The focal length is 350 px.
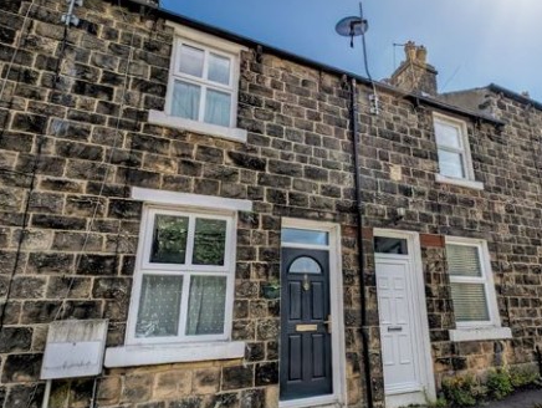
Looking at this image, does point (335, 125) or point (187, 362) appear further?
point (335, 125)

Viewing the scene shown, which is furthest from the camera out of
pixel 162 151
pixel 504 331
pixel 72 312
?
pixel 504 331

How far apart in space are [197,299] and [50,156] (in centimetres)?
253

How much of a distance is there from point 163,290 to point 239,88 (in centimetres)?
335

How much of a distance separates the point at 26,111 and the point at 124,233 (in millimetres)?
1890

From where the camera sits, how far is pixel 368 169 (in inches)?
246

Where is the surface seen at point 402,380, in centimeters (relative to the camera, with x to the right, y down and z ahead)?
(225, 298, 547)

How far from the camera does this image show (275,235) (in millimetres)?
5249

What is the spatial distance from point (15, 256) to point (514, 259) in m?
8.51

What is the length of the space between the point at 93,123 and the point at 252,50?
2.86 m

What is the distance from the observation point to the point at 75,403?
404 cm

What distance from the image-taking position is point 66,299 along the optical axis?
4.29 metres

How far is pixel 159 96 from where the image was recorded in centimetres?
536

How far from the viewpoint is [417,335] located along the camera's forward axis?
5.73 metres

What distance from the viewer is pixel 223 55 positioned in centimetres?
610

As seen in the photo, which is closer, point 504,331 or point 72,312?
point 72,312

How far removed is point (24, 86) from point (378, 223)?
213 inches

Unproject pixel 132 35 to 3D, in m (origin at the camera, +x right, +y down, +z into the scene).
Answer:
(-1.96, -2.47, 5.53)

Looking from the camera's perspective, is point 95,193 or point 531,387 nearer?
point 95,193

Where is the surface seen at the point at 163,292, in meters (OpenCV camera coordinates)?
(-1.36, 1.19, 4.77)

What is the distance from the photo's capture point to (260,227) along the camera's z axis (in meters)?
5.21

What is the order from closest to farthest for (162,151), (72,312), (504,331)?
(72,312)
(162,151)
(504,331)

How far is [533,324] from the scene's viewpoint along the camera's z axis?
647 centimetres
